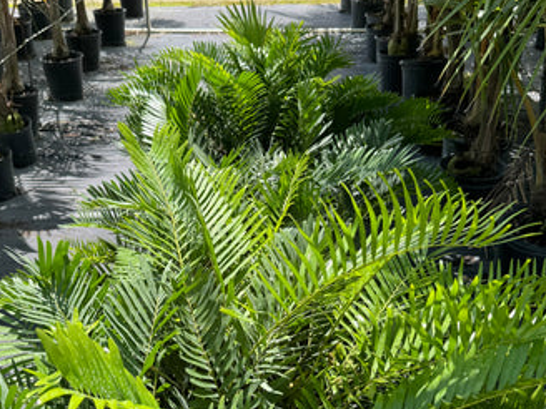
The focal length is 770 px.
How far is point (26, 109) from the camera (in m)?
5.59
